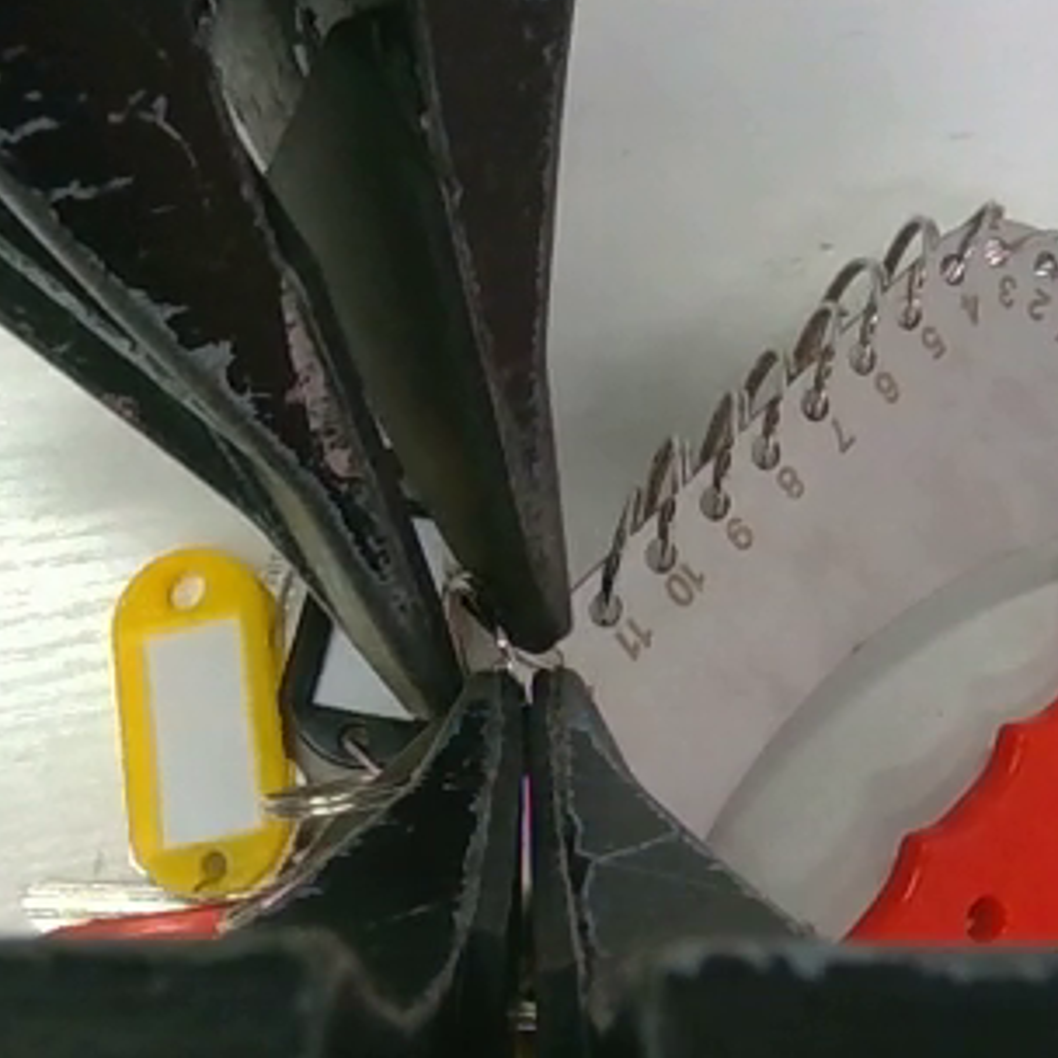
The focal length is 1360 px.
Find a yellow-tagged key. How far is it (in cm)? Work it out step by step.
Pixel: (193, 621)
Edges: (187, 550), (215, 897)
Size in the image = √((215 − 187)² + (897 − 550)²) = 348 px
Physical size ≈ 4.8 cm
Distance = focal length × physical size ÷ size in the image = 1360 × 4.8 ÷ 348 = 18.8 cm
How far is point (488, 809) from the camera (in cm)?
10.1
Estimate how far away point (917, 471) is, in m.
0.183
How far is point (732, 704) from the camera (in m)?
0.173
